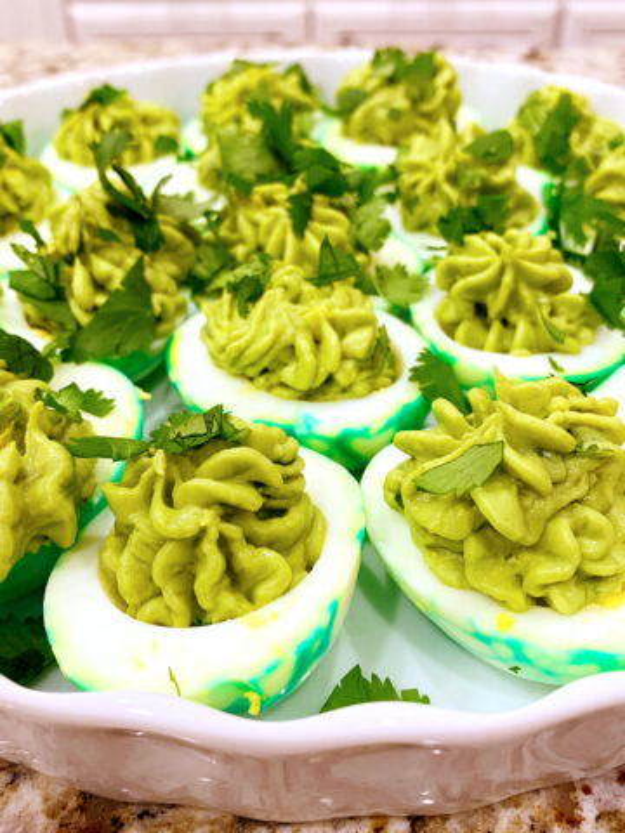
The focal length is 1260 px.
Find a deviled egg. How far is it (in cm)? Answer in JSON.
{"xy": [210, 568], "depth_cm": 19.4}
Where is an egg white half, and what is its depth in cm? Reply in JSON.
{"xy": [221, 648], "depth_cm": 19.2}
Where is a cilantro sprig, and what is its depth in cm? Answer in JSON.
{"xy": [162, 436], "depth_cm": 20.1}
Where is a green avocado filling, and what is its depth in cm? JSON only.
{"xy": [210, 530], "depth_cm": 19.6}
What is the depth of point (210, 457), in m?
0.200
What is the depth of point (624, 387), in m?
0.247
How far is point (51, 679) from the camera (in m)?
0.216
